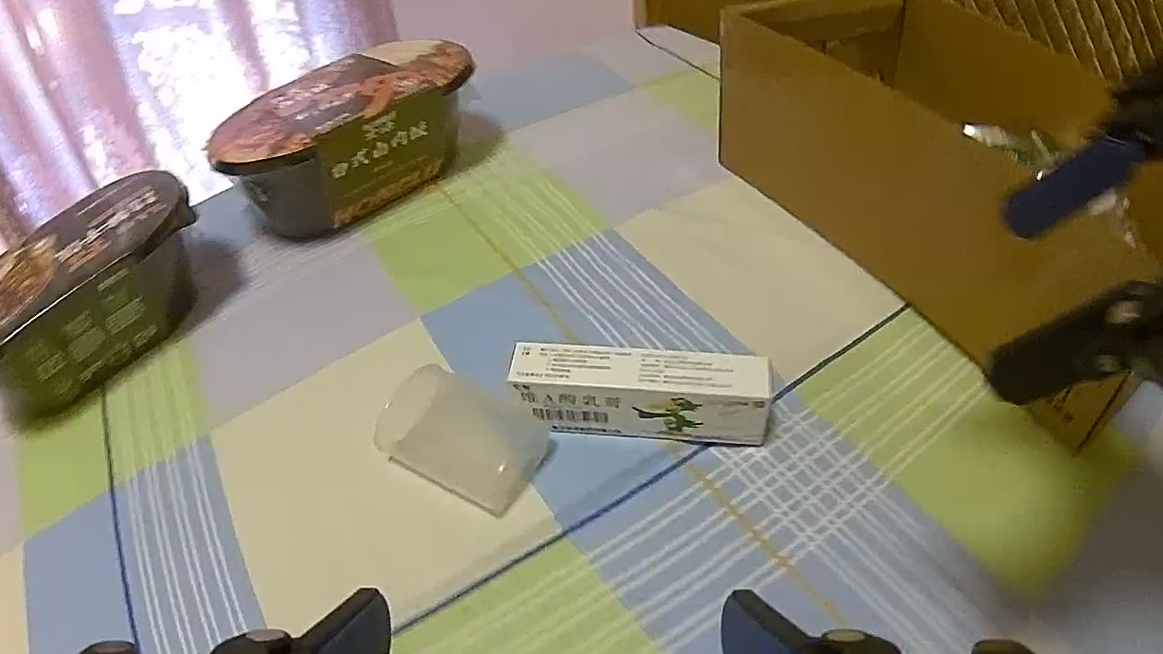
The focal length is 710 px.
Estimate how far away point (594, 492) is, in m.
0.335
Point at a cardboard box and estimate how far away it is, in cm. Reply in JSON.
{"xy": [849, 94], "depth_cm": 34.6}
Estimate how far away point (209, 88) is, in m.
1.185
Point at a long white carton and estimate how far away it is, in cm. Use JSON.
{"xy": [644, 393], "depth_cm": 32.4}
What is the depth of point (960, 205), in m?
0.317
